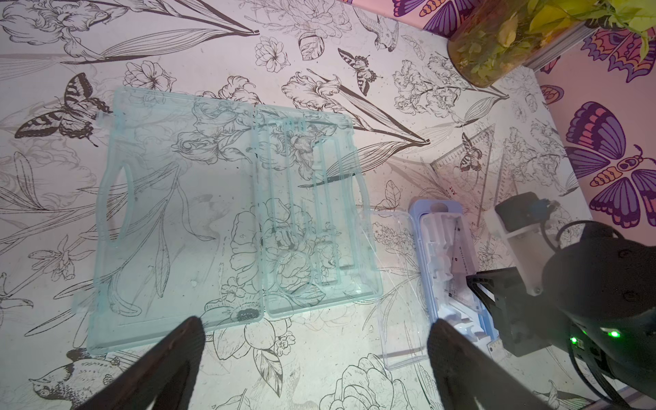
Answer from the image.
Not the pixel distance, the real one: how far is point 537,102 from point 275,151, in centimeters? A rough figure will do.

The straight-line distance between point 537,102 and point 275,151 is 73 cm.

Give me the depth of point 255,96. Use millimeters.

From where the picture was taken, point 255,96 is about 333 mm away.

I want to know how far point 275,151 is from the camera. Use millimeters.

The depth of point 275,151 is 317 mm.

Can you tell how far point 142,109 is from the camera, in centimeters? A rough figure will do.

Point 142,109 sits 28 cm from the camera.

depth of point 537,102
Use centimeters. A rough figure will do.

From the viewpoint of this photo, point 537,102 is 61 cm away.

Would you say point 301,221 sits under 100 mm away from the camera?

nope

